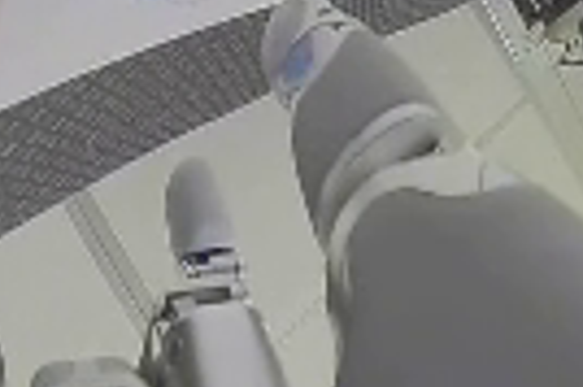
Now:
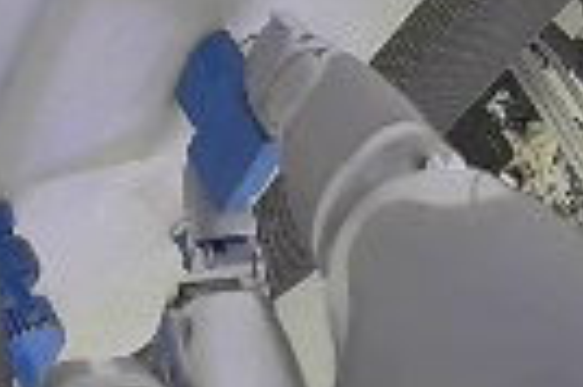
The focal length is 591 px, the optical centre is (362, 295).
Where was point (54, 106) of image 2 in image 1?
out of view
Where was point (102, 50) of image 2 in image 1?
out of view
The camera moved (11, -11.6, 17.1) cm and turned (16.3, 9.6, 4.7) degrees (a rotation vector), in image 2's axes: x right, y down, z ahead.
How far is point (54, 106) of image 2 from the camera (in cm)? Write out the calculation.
In image 1: out of view, so can't triangulate
Depth by eye ~ 11.0 cm
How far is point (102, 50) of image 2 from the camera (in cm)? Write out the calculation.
In image 1: out of view, so can't triangulate
Depth by eye ~ 10.7 cm
